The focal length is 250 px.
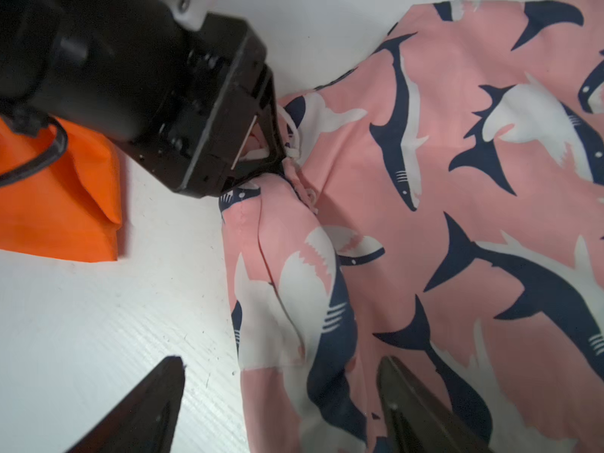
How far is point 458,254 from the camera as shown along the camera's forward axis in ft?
0.665

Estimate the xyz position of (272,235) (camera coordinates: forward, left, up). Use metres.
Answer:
(0.139, 0.017, -0.004)

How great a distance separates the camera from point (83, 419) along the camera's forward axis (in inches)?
6.04

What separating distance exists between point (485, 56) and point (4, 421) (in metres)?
0.439

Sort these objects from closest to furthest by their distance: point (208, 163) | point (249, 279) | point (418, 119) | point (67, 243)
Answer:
point (208, 163), point (249, 279), point (67, 243), point (418, 119)

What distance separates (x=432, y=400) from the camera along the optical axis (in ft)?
0.249

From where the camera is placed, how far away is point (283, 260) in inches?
5.32

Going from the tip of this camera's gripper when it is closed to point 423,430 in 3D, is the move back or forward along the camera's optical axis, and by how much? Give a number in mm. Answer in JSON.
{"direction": "back", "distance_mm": 24}

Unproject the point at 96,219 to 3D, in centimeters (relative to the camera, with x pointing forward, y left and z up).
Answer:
(16.5, 14.5, 0.4)

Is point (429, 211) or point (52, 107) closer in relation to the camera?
point (52, 107)

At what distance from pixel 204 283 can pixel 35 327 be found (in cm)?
11.8

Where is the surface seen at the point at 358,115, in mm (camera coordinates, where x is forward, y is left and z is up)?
(208, -44, 83)

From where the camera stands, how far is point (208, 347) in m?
0.173

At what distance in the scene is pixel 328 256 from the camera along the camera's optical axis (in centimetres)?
13.2

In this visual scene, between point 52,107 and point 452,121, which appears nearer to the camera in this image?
point 52,107

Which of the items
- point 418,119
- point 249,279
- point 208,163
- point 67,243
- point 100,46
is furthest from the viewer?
point 418,119

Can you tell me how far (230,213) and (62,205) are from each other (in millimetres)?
126

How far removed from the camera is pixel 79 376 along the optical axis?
0.517ft

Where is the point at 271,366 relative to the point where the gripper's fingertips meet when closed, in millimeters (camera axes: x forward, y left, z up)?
(35, 7, -17)

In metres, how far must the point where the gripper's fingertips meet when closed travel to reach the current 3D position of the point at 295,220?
0.069

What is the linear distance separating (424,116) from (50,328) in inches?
12.52

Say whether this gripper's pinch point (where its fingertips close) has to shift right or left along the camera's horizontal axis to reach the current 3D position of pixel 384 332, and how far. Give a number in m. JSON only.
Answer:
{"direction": "right", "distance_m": 0.065}

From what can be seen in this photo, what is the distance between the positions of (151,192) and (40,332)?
0.115 meters

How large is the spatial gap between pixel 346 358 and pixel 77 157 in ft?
0.742

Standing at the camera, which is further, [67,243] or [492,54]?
[492,54]

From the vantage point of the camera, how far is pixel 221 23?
88mm

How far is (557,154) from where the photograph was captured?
8.92 inches
